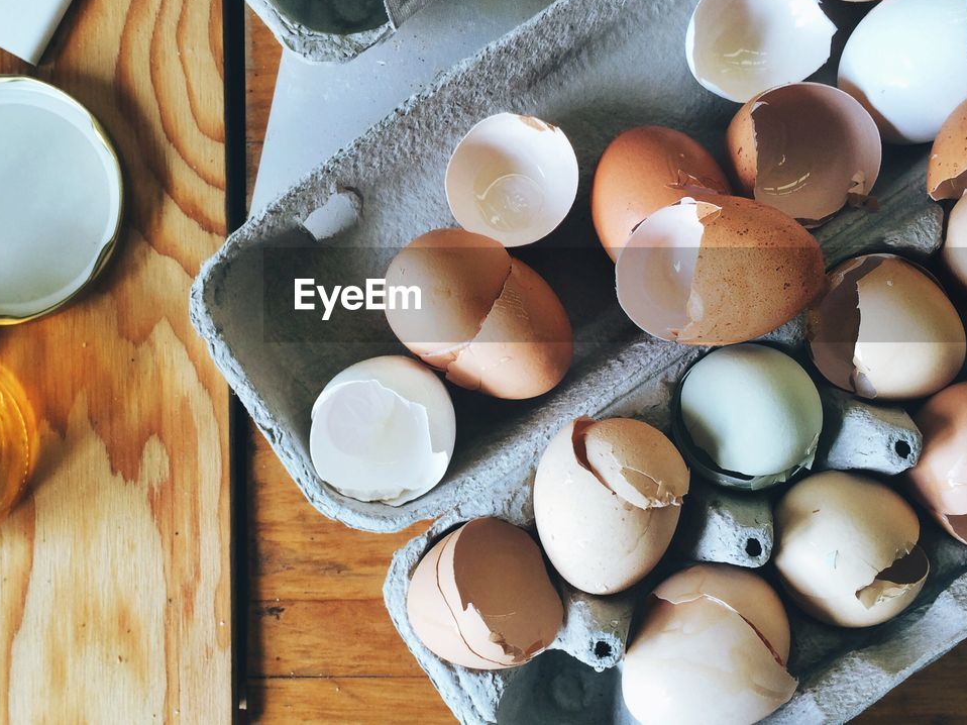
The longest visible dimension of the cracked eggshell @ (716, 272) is 5.2 cm.
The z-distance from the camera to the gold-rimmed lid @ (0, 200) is 36.4 cm.
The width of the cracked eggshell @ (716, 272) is 3.7 cm.
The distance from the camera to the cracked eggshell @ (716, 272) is 27.9 cm.
